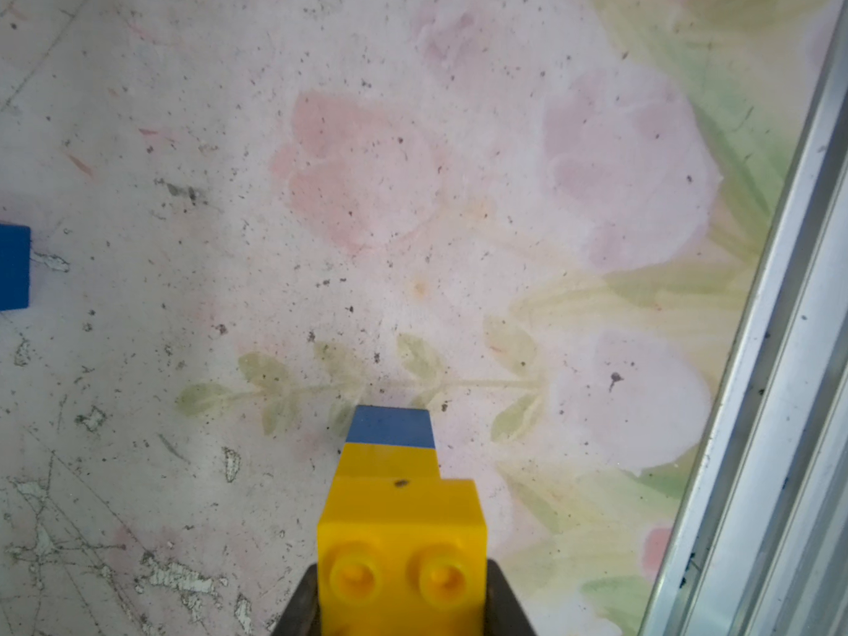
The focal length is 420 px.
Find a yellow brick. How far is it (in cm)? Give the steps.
Position in the image: (403, 533)
Edges: (319, 588), (485, 588)
Span in pixels = 485 - 319 = 166 px
Actual span ≈ 3.0 cm
Distance = focal length · actual span / span in pixels = 420 · 3.0 / 166 = 7.6 cm
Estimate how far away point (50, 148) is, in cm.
16.4
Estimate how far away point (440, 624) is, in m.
0.08
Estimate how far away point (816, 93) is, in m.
0.16
